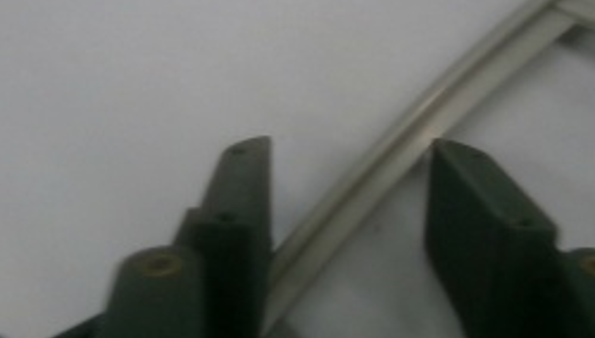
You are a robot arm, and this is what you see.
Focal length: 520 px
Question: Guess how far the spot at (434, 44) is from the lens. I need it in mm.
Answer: 106 millimeters

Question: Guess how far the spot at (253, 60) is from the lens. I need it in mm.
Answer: 119 millimeters

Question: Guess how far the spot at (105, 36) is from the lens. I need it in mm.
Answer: 149 millimeters

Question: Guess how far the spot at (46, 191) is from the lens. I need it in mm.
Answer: 148 millimeters

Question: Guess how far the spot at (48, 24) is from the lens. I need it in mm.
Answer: 152 millimeters

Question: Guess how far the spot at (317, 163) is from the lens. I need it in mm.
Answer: 112 millimeters

